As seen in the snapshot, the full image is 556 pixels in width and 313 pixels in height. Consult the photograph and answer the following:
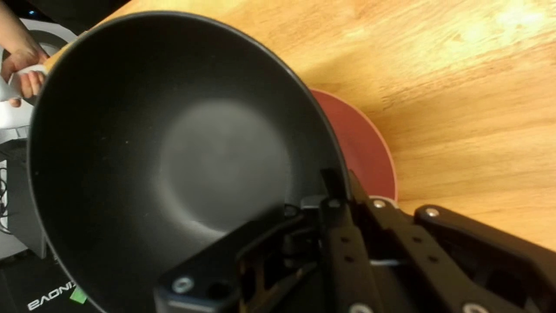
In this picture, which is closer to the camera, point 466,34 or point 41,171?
point 41,171

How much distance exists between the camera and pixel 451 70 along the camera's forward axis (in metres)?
0.272

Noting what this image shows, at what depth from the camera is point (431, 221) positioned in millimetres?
116

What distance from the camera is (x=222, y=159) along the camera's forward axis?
0.232 meters

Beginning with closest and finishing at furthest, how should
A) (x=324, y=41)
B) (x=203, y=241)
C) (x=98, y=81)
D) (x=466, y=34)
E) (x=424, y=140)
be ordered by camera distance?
(x=98, y=81), (x=203, y=241), (x=466, y=34), (x=424, y=140), (x=324, y=41)

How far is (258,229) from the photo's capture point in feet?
0.358

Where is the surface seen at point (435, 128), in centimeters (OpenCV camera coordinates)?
(14.0, -2.6, 28.6)

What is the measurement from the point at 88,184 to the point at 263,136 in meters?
0.118

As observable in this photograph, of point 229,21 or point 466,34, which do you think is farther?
point 229,21

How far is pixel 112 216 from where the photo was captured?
218mm

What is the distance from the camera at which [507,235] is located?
0.353ft

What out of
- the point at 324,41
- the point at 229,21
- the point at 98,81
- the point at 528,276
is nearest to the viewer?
the point at 528,276

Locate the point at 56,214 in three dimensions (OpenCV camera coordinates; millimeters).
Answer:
(-134, 34, 192)

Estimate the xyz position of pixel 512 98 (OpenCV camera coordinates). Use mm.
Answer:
(188, -48, 257)

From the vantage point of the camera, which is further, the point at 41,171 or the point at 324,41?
the point at 324,41

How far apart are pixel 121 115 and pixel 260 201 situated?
109 mm

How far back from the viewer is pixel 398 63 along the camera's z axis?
289mm

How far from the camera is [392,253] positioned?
0.331 ft

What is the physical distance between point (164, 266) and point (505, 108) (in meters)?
0.292

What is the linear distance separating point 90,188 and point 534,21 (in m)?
0.342

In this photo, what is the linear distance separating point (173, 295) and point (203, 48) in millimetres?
121

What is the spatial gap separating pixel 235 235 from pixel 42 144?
143mm

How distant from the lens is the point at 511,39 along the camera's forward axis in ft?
0.820
